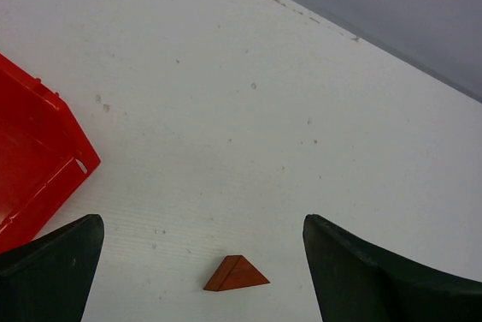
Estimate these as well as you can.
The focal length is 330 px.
Operator: To get my fingers lined up with the red plastic bin located at <16, 152>, which way and how far do I move sideways? No need to be exact. Reply in plain English.
Robot: For the red plastic bin located at <16, 152>: 156 mm left.
Operator: What's the camera depth reading for the red plastic bin located at <16, 152>? No need to be exact. Reply in plain English.
Robot: Estimated at 271 mm.
